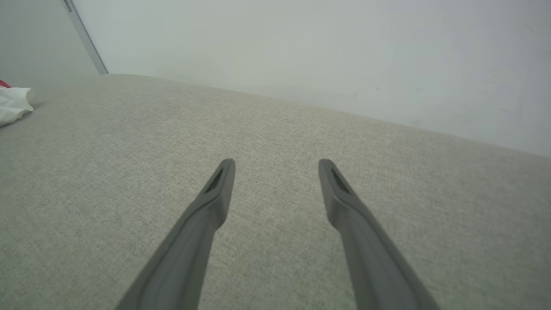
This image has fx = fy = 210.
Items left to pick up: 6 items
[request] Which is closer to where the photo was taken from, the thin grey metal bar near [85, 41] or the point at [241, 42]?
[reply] point at [241, 42]
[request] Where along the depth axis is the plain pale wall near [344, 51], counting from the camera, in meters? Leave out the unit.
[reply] 0.411
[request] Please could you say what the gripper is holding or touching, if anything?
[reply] Nothing that can be seen
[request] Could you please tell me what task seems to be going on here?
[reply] No clear task can be seen, as the open gripper is just facing a mostly bare surface.
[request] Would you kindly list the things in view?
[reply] Gripper fingers, speckled beige-grey surface, pale wall, thin grey strip, white and red item at the left edge
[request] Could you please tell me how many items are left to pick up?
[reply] There are 6 items left to pick up.
